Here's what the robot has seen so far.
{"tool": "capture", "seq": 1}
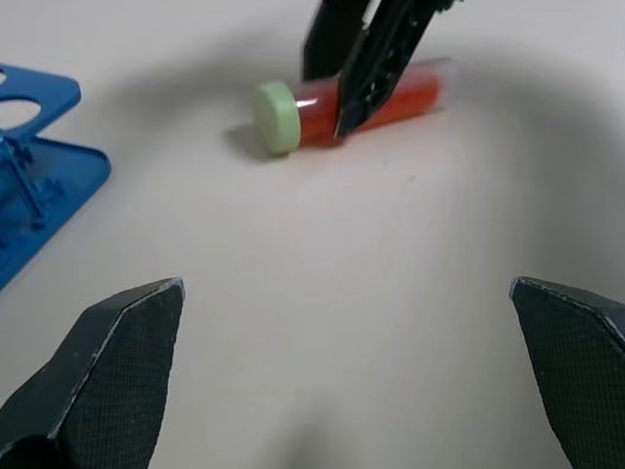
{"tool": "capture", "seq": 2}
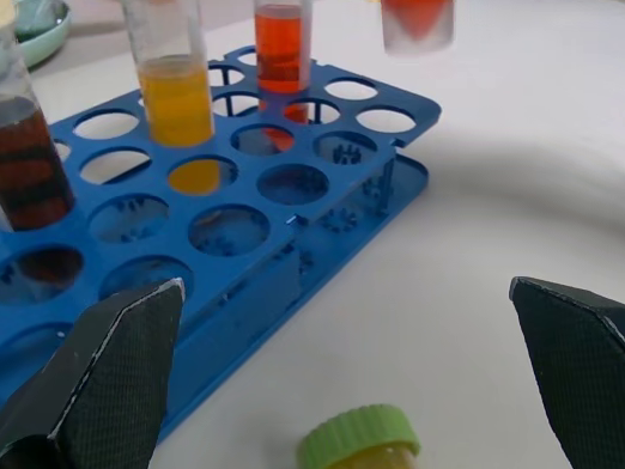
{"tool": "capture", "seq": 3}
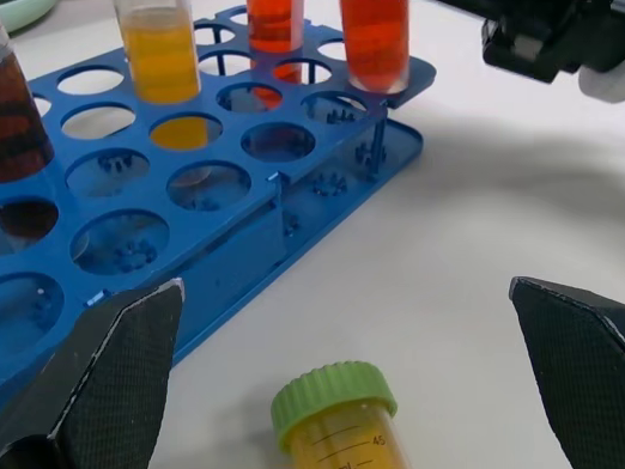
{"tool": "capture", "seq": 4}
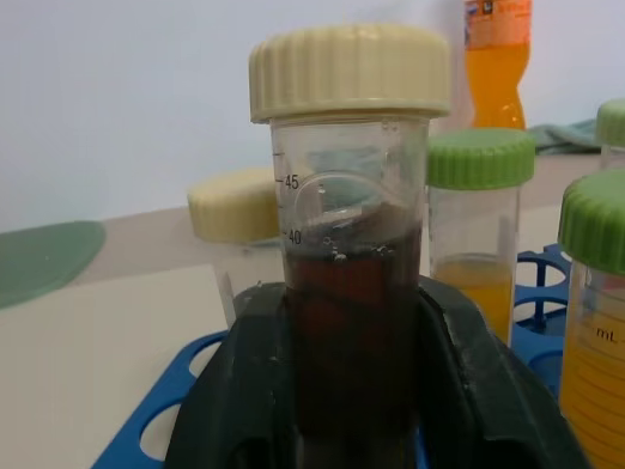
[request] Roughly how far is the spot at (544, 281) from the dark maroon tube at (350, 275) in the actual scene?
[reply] Approximately 18.5 centimeters.
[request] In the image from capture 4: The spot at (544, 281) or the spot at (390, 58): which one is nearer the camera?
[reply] The spot at (390, 58).
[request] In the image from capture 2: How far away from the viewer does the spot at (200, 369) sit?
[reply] Approximately 16.2 centimeters.
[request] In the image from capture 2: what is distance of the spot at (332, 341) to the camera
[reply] Approximately 18.8 centimeters.
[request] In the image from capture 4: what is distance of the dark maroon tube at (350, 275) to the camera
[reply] Approximately 7.5 centimeters.
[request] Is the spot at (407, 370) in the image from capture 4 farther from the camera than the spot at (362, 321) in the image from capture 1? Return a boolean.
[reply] False
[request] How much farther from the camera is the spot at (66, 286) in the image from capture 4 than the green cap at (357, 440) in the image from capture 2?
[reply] 25.7 centimeters.
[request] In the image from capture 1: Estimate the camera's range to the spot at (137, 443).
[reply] Approximately 7.3 centimeters.
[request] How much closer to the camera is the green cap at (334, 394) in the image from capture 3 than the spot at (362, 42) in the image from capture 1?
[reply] 8.7 centimeters.
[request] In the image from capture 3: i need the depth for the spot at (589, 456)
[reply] Approximately 7.4 centimeters.
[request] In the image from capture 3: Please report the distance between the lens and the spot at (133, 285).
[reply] Approximately 13.4 centimeters.
